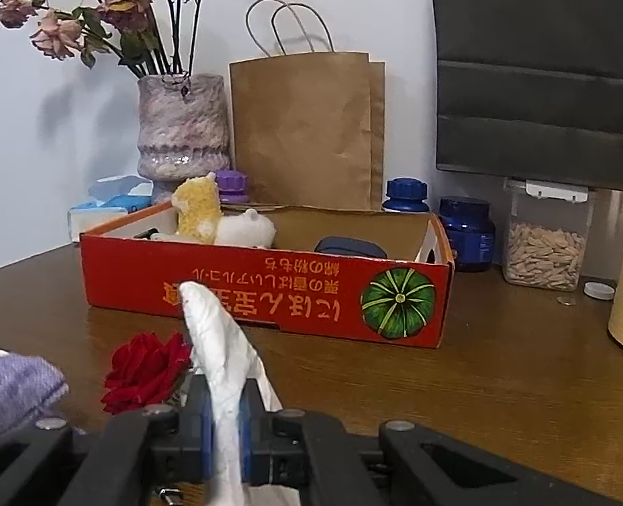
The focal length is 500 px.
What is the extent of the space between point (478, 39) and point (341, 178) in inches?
9.63

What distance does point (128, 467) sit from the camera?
0.068 meters

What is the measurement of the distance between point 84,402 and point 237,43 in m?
0.590

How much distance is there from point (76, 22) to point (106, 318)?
0.425 metres

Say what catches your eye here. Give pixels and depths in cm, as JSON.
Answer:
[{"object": "white cloth", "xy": [222, 351], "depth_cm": 13.3}]

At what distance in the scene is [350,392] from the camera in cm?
31.8

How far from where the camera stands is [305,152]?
24.83 inches

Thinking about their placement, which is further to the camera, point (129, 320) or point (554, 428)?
point (129, 320)

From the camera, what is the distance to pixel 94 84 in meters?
0.793

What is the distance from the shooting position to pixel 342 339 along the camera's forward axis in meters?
0.398

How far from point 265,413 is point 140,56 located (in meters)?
0.644

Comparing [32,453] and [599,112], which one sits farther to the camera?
[599,112]

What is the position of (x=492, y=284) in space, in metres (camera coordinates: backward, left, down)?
(-0.558, -0.214, 0.035)

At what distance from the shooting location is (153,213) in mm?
552

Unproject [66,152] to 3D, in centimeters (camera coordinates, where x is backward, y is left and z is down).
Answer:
(-84.7, 45.5, -19.7)

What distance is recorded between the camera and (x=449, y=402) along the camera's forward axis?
308mm

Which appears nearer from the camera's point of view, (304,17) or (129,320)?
(129,320)

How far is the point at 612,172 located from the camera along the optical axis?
478mm
